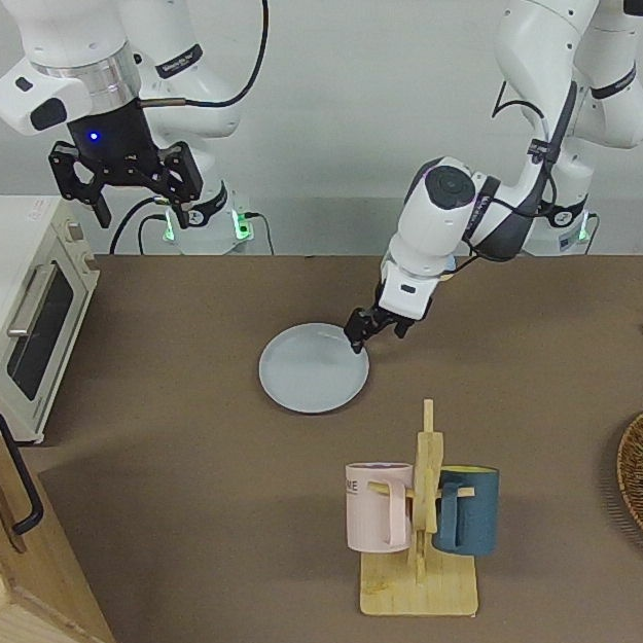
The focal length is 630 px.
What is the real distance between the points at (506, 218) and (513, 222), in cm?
1.2
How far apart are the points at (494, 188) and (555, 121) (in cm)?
11.7
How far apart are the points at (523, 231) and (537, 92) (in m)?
0.183
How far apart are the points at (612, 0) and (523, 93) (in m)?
0.191
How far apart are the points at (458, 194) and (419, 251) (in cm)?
9.3
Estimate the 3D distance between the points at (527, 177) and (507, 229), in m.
0.078
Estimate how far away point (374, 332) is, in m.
1.011
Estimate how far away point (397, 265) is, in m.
0.894
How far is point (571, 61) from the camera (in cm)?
84.1
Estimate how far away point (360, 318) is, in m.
0.972
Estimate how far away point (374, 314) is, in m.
0.988
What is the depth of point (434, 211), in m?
0.811
